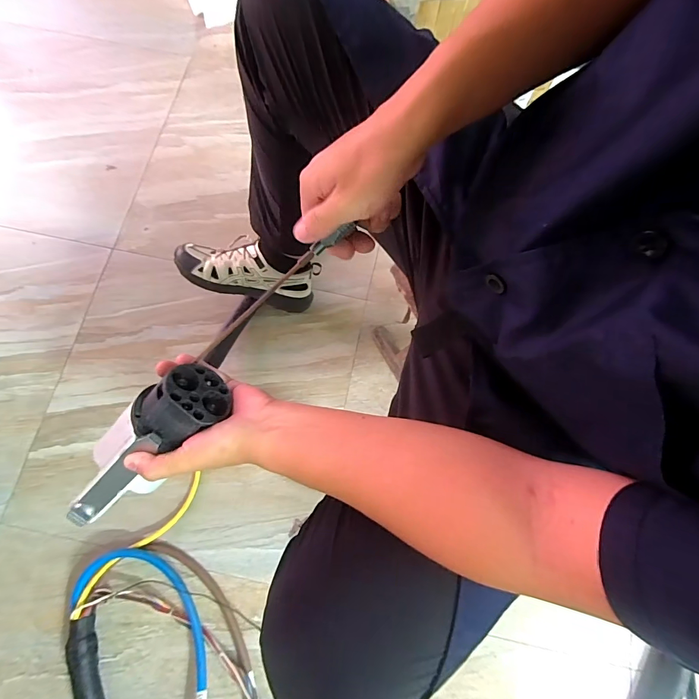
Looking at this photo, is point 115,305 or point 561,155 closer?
point 561,155

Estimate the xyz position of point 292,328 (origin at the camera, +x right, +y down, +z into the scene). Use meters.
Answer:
(-0.128, -0.047, 0.873)

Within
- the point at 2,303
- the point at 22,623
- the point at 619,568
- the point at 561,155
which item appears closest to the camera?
the point at 619,568

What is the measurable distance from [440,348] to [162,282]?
2.452 feet

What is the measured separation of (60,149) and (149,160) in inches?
9.29

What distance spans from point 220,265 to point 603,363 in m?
0.687

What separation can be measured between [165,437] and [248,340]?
0.529m

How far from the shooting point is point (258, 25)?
1.277 ft

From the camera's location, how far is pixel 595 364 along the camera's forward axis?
212mm

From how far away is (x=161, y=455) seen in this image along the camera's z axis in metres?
0.333

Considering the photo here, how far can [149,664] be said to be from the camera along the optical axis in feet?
2.308

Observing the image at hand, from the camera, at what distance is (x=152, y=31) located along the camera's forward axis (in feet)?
3.663

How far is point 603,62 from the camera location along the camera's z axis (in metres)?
0.234

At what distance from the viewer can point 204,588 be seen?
732 mm

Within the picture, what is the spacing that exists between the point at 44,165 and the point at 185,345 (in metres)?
0.636

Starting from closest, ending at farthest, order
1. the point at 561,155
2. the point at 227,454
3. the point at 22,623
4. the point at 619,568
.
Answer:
the point at 619,568, the point at 561,155, the point at 227,454, the point at 22,623

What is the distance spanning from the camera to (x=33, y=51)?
1.109 m

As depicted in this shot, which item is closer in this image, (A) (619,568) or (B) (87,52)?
(A) (619,568)

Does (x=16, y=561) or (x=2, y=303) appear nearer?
(x=16, y=561)

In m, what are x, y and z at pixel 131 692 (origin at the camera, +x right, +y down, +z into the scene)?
(-0.391, 0.613, 0.695)

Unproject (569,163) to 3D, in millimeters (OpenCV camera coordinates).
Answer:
(128, -109, 227)

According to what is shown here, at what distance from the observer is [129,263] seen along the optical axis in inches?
35.64

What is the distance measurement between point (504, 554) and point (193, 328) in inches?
31.15
